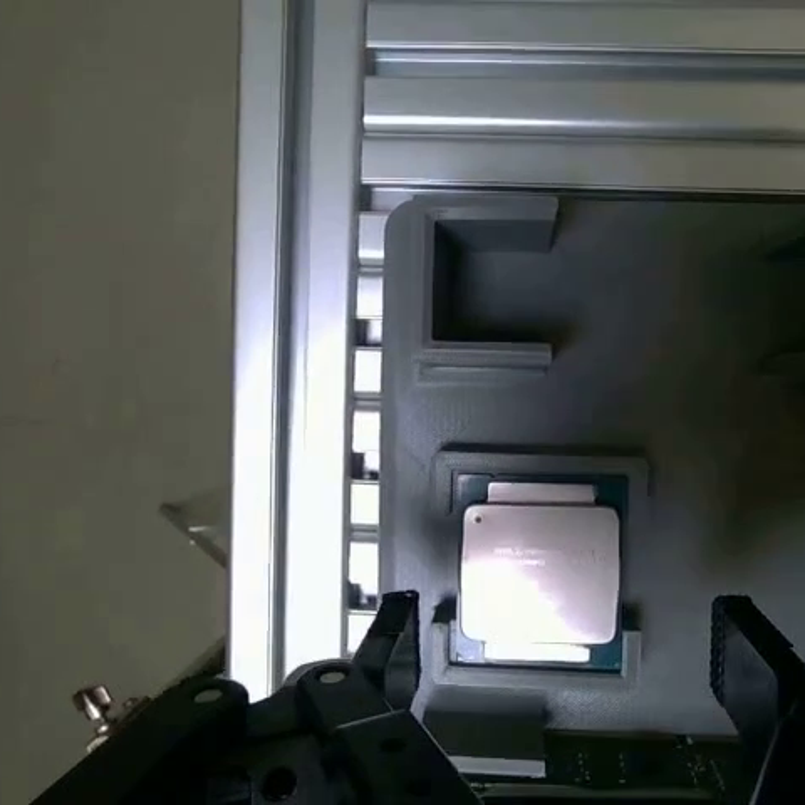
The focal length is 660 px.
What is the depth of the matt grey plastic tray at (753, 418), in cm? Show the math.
Actual size ~ 14.9 cm
Opposite edges: (701, 200), (701, 732)
Size in the image = 732 - 200 = 532 px
Distance = focal length * actual size / size in the image = 660 * 14.9 / 532 = 18.5 cm
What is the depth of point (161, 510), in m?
1.045
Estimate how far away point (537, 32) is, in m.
0.186
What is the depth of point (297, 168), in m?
0.191
